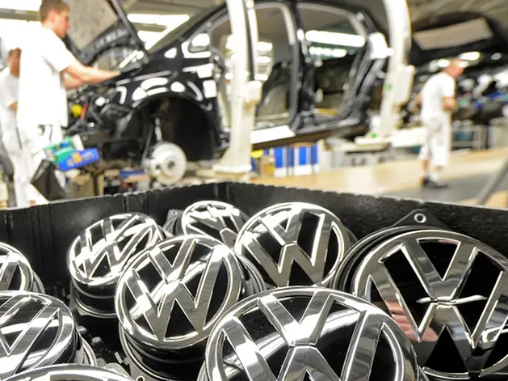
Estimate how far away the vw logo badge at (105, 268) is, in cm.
98.2
